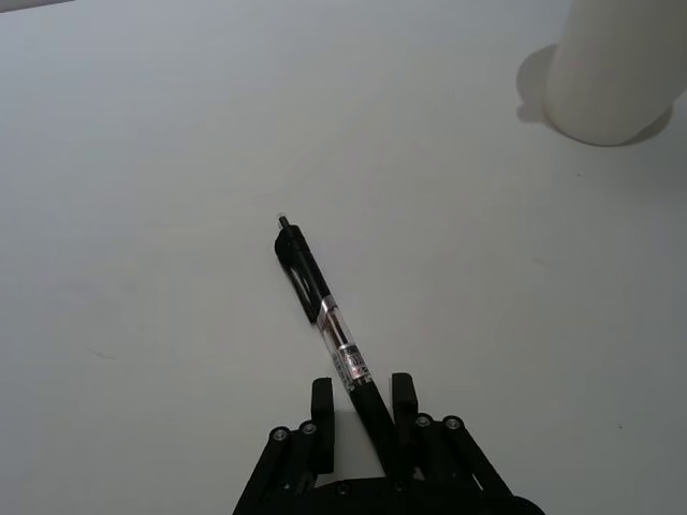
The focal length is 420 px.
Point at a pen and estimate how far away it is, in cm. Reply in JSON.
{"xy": [292, 249], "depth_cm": 19.5}
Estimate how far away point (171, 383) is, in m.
0.177
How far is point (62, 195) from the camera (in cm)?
21.8
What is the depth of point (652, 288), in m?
0.199
